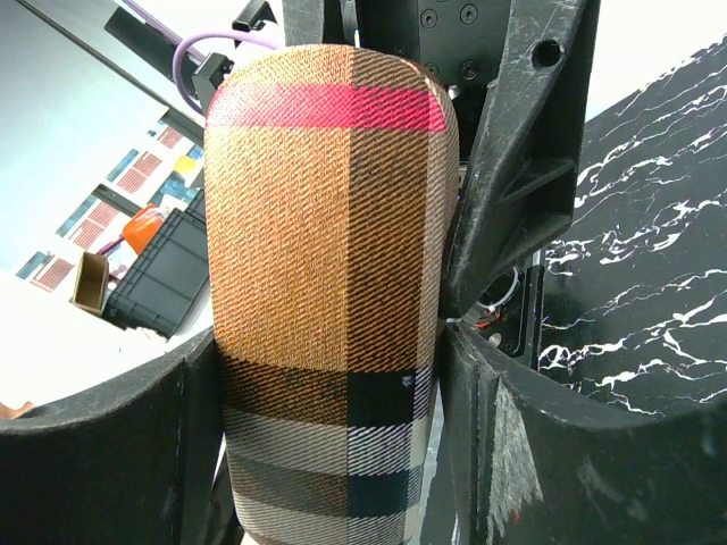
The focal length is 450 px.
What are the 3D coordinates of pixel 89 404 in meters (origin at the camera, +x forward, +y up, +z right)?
(0.076, -0.022, -0.048)

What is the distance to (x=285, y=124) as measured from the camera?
103 millimetres

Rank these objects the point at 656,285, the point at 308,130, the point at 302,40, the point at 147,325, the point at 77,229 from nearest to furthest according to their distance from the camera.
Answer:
the point at 308,130, the point at 302,40, the point at 656,285, the point at 147,325, the point at 77,229

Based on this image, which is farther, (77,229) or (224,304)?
(77,229)

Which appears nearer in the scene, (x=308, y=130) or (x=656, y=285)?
(x=308, y=130)

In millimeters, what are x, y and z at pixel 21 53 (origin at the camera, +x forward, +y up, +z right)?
(2582, 1300, -2003)

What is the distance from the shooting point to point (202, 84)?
0.37 meters

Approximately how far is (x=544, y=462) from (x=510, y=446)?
0.02 metres

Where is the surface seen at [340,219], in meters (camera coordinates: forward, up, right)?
(0.106, 0.014, -0.006)

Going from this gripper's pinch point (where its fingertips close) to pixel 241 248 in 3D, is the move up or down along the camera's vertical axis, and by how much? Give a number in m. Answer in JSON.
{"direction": "up", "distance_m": 0.024}

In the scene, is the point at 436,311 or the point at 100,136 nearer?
the point at 436,311

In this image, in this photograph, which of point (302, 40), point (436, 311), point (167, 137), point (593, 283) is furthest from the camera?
point (167, 137)

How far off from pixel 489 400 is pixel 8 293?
92.12 inches

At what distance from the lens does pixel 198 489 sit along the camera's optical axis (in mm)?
111

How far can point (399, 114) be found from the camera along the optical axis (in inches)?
4.14

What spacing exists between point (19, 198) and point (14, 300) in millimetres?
918

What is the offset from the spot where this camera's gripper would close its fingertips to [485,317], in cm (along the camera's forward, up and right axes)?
(42.1, -3.5, 16.3)

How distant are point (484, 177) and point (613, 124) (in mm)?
573

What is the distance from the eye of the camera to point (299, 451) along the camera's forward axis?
0.12m

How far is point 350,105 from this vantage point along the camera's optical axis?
0.336ft

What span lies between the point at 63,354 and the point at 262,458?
219.7 cm

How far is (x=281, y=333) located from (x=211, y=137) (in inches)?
2.02

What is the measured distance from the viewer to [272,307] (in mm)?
114

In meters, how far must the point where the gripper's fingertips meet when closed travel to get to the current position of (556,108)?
0.11

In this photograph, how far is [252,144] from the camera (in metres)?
0.10

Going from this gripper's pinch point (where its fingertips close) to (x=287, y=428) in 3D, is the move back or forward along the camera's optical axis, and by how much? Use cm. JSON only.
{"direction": "back", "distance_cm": 3.0}

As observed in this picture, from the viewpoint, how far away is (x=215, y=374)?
0.411ft
